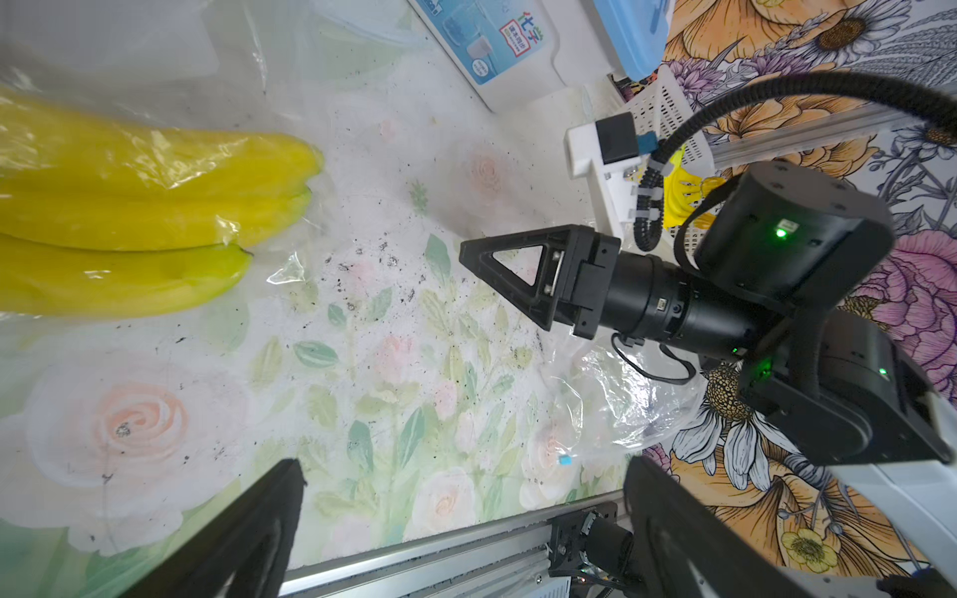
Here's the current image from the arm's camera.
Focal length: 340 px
From the banana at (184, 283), is the gripper toward the left or right edge of the image?
1. right
2. left
1. right
If we want the gripper farther from the blue label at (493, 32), do we nudge it right or left?
1. right
2. left
2. left
Looking from the banana in the image, is the blue label up or down?
1. down
2. up
2. up
To get the banana over to the blue label, would it have to move closer to the camera or farther from the camera?
1. farther
2. closer
1. farther
